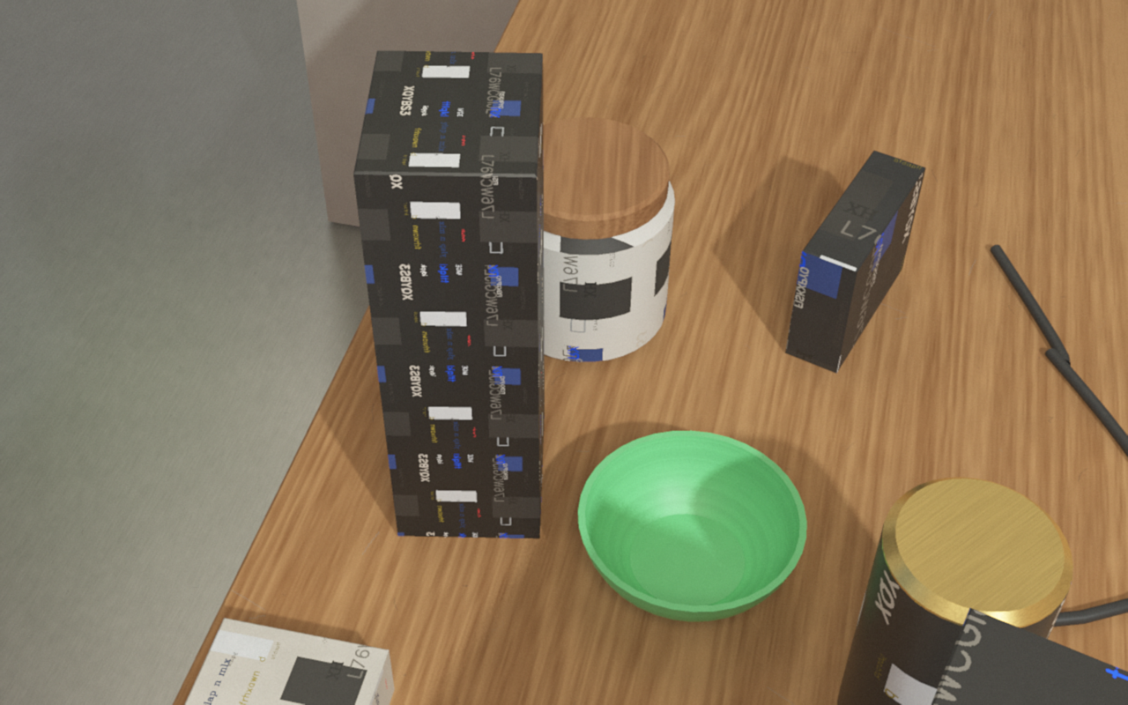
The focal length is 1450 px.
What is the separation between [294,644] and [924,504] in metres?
0.25

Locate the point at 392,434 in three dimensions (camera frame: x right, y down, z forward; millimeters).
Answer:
(-72, 34, 608)

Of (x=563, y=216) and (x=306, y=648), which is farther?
(x=563, y=216)

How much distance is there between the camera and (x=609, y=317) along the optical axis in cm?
70.9

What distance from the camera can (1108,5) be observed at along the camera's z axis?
974 millimetres

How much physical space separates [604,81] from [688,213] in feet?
0.45

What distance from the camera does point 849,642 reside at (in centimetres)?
62.1

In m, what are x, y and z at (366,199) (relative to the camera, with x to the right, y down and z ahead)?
(-0.071, -0.055, 0.517)

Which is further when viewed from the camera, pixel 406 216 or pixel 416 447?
pixel 416 447

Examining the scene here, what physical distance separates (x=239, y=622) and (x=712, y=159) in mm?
410

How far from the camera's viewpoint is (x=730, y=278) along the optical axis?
0.78m

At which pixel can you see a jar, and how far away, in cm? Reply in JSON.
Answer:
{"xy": [604, 238], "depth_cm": 67.8}

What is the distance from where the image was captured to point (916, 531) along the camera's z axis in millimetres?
510

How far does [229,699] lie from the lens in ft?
1.85

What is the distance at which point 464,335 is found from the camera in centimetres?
56.5

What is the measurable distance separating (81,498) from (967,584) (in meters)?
1.40

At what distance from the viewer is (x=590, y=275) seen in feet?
2.25

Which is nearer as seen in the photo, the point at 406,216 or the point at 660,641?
the point at 406,216
